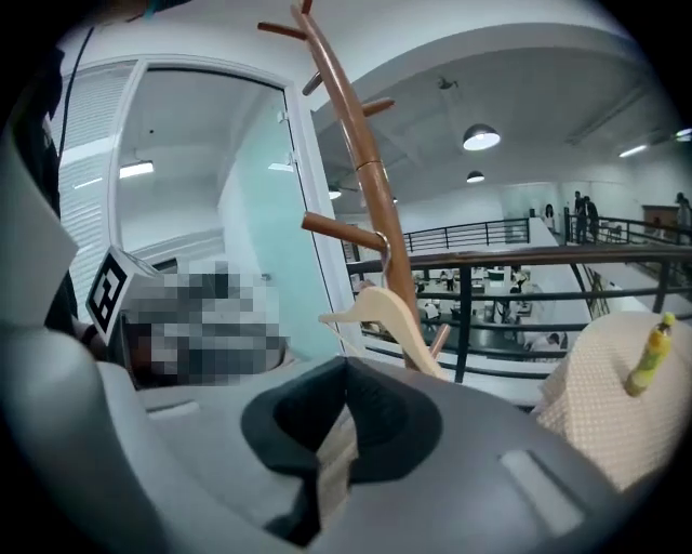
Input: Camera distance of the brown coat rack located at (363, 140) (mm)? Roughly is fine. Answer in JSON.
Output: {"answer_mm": 153}
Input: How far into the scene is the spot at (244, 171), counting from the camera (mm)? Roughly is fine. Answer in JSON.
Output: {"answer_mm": 1414}
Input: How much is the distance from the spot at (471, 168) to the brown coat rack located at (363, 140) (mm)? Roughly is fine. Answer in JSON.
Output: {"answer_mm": 6900}
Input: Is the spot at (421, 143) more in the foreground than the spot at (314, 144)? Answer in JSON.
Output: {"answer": false}
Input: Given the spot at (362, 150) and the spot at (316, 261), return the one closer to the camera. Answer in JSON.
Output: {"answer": "spot at (362, 150)"}
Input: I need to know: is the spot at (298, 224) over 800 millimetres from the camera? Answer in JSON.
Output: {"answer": true}
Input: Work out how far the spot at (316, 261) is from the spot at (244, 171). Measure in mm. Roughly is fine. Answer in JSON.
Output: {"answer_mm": 1417}
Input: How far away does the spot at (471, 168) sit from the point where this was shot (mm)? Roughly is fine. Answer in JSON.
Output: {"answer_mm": 4194}
